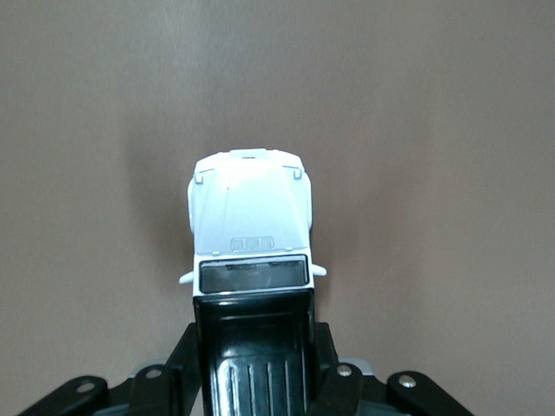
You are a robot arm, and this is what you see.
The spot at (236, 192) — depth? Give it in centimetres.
Roughly 13.8 cm from the viewpoint.
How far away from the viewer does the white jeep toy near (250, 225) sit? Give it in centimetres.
Approximately 13.7 cm.
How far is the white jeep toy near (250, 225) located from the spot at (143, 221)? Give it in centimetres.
Approximately 5.9 cm.
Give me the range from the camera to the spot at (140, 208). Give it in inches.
Approximately 6.5 in.
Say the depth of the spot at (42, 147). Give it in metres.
0.158 m, roughly.
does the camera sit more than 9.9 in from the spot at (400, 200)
nope
